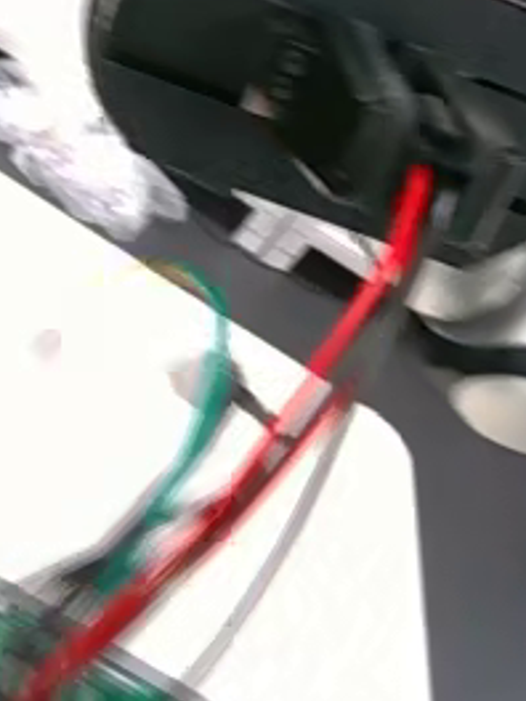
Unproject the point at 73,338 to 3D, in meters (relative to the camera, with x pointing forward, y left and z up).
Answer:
(0.923, 0.168, 0.011)

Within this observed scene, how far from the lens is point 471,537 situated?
2439 mm

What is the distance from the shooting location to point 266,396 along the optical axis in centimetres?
103.9

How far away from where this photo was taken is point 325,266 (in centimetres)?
286.9

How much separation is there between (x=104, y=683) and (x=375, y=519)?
545 mm

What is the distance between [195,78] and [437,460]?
2.42 m

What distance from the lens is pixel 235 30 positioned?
23.3 centimetres

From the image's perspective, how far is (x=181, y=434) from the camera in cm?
92.3

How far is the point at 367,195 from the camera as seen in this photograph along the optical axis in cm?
18.5

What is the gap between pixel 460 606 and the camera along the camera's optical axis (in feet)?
7.32

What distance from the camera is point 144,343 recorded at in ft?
3.23

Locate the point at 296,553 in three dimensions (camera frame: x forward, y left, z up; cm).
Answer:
(90.3, -2.6, -16.6)

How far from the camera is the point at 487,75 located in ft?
0.80

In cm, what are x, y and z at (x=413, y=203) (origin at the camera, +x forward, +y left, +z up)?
(18.3, -2.6, 2.6)

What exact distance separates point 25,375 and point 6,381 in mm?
22

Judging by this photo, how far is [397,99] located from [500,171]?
2.2 cm

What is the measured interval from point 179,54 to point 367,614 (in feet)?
2.42

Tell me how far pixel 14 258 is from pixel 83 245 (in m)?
0.10
